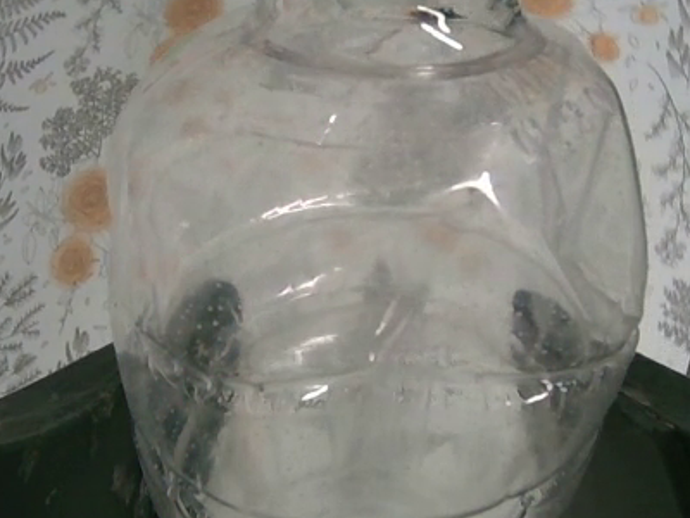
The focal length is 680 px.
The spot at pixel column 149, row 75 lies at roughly 18 in from the camera.
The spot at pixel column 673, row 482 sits 3 in from the camera.
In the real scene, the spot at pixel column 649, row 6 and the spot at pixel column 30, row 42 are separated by 17 in, point to point.
